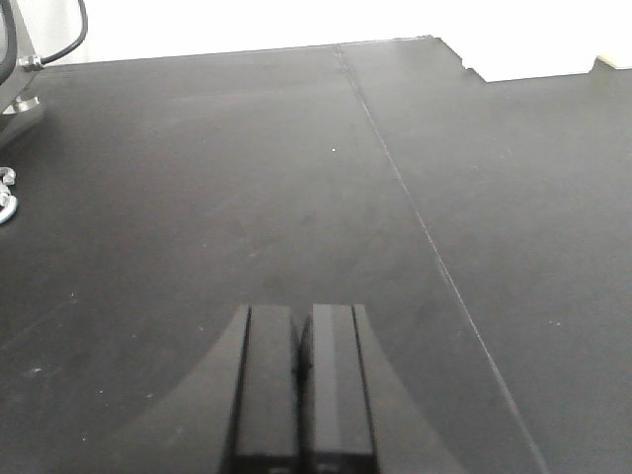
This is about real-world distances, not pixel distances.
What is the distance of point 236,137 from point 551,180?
0.303 m

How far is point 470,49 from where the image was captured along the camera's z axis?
26.32 inches

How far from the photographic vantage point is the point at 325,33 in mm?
778

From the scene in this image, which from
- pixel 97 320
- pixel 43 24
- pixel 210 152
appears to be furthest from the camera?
pixel 43 24

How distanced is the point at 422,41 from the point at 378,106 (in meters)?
0.278

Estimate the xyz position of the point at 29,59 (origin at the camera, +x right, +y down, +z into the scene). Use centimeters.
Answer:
(-34.6, -19.4, 61.7)

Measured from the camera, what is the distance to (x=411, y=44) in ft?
2.499

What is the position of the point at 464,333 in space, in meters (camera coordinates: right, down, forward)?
(0.093, 0.069, 0.285)

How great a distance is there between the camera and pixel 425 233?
36.4 cm

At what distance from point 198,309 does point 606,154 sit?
14.93 inches

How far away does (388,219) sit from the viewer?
381 mm

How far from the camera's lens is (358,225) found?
378 mm

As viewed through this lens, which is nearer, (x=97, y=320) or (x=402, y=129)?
(x=97, y=320)

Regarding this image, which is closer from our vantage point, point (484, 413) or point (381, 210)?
point (484, 413)

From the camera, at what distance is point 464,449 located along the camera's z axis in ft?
0.752

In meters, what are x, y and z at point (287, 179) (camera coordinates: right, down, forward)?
(-0.015, -0.032, 0.442)

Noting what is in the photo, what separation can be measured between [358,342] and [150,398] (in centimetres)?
20.5

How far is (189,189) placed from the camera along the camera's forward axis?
17.22 inches

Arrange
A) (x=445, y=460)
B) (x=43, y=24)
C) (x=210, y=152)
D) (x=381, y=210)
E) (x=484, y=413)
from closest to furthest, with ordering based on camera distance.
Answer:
(x=445, y=460) < (x=484, y=413) < (x=381, y=210) < (x=210, y=152) < (x=43, y=24)

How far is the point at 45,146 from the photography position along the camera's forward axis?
1.730 feet

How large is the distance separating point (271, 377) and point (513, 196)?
358 mm

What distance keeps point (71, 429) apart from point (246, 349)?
8.06 inches

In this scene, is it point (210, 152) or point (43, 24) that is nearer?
point (210, 152)
